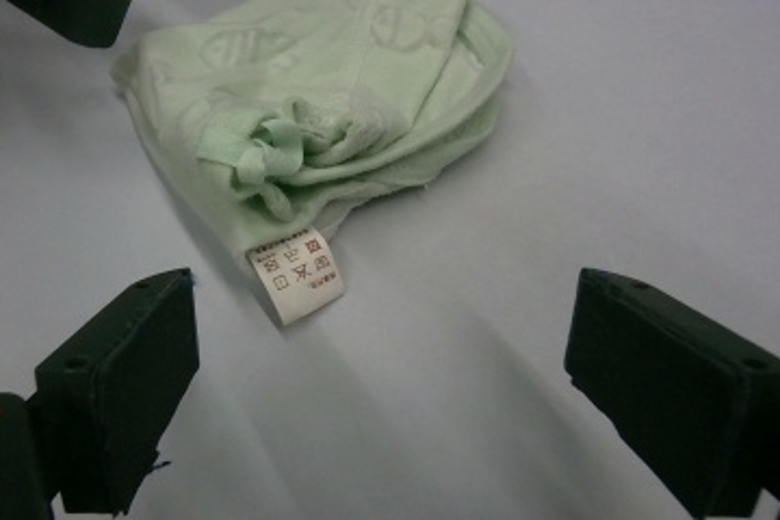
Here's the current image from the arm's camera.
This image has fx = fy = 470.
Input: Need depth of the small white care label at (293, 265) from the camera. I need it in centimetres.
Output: 12.7 cm
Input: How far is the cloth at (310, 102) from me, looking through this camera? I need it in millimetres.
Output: 141 mm
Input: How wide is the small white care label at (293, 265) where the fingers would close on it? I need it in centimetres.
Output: 2.0 cm
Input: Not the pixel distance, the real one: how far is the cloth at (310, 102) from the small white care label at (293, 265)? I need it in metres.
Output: 0.051 m
